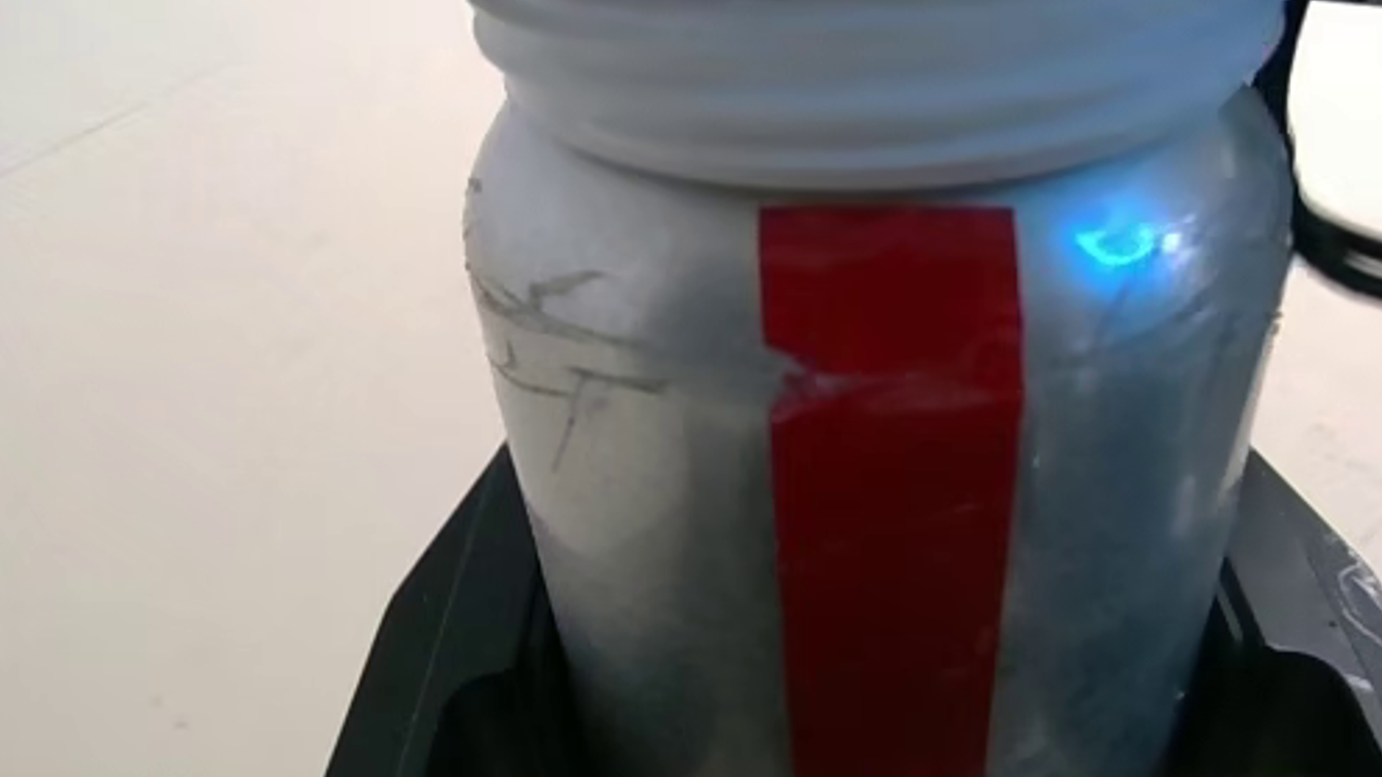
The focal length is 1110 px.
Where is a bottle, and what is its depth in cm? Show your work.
Position in the image: (884, 497)
Edge pixels: (486, 341), (1266, 341)
Span in the image = 1266 − 486 = 780 px
Real span ≈ 5.3 cm
Distance = focal length × real span ÷ span in the image = 1110 × 5.3 ÷ 780 = 7.5 cm
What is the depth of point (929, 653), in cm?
7.6
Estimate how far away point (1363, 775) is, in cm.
7.5
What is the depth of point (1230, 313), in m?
0.069
